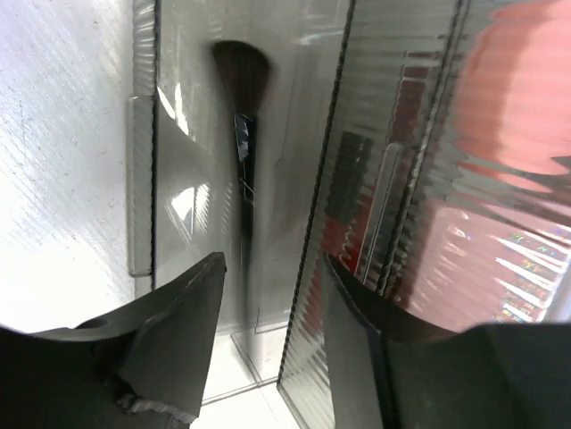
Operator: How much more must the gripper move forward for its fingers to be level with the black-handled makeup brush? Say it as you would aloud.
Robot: Nine centimetres.
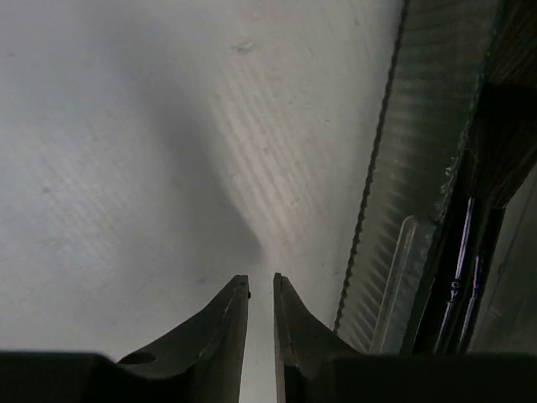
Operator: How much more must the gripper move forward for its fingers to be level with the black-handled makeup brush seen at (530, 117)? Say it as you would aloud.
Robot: Five centimetres.
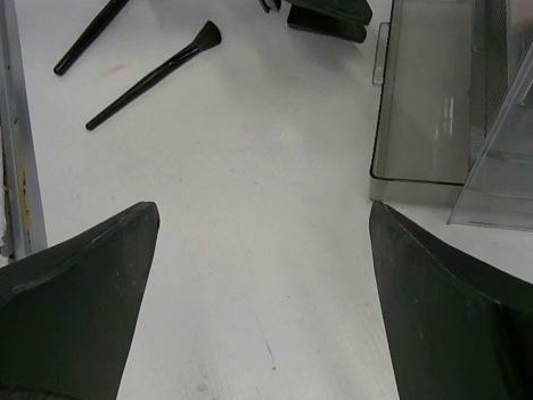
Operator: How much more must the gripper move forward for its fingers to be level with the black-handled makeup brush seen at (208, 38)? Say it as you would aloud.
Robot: Thirty-three centimetres.
